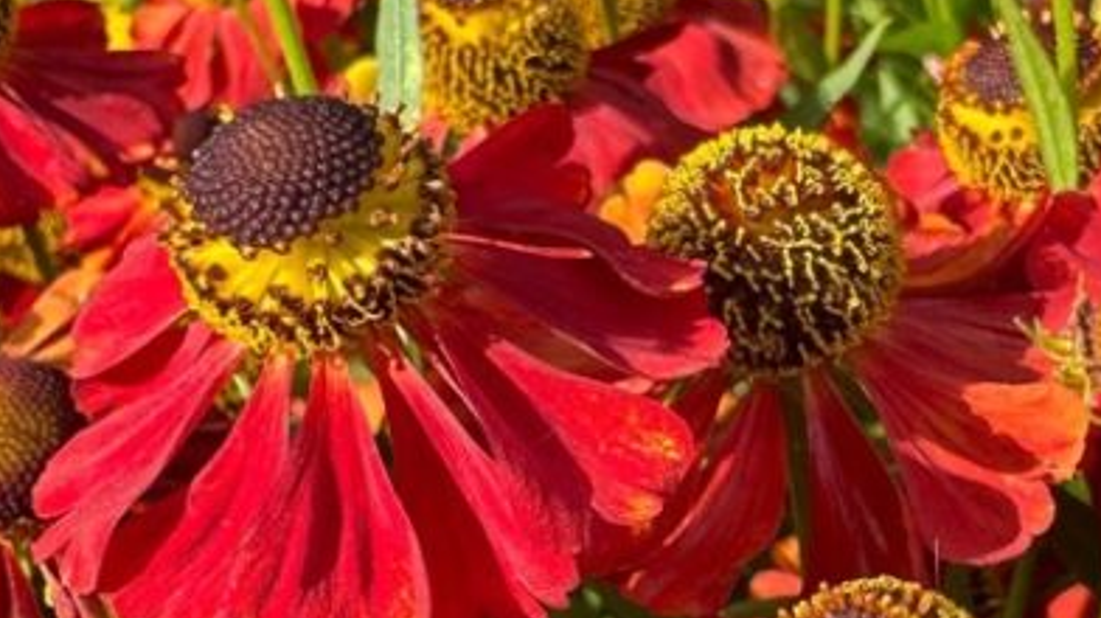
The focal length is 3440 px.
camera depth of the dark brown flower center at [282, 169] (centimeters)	24.6
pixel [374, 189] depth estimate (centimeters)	25.2
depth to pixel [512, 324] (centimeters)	25.8
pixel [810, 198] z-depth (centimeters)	27.0
